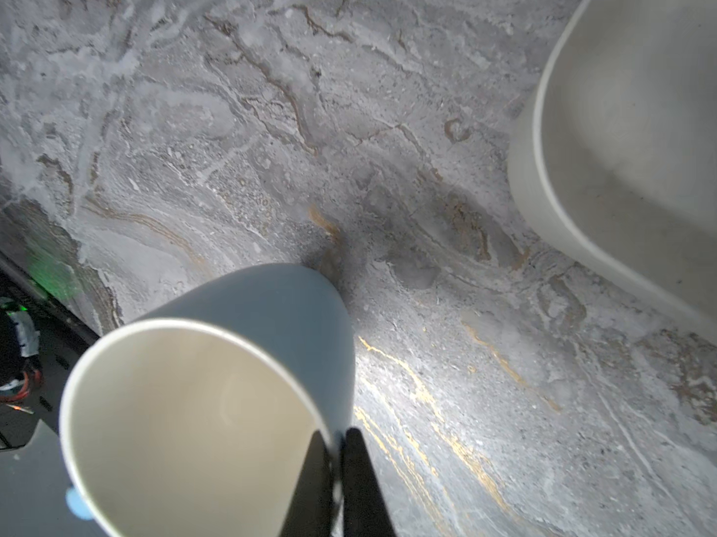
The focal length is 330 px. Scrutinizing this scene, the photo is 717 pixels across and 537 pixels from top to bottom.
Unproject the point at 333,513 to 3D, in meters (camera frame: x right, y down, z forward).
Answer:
(-0.006, 0.056, 0.082)

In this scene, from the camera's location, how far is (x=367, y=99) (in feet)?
0.64

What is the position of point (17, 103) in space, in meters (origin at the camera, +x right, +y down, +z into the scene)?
(-0.278, -0.126, 0.246)

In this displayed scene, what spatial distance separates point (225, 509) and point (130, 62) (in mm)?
271

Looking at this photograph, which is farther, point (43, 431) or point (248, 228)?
point (43, 431)

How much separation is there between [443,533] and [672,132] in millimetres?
239

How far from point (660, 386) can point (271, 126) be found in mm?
256

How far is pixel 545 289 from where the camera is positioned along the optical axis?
18.7 cm

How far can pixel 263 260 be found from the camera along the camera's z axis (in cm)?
21.7

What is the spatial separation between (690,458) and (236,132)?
0.31 m

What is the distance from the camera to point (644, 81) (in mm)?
167

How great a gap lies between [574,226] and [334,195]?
5.12 inches

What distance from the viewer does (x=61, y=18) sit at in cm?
23.1

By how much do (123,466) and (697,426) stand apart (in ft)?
0.86

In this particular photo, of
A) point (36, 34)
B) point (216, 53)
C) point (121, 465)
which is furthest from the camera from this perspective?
point (36, 34)

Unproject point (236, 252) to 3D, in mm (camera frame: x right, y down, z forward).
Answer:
(-84, -11, 221)

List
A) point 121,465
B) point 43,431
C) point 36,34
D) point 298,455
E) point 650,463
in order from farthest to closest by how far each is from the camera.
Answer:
1. point 43,431
2. point 36,34
3. point 650,463
4. point 298,455
5. point 121,465

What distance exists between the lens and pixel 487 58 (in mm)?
181

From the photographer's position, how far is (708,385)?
0.583ft

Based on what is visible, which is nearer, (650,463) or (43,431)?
(650,463)

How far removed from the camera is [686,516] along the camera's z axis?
0.18 m

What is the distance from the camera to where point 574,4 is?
0.563ft

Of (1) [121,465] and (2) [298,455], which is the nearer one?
(1) [121,465]
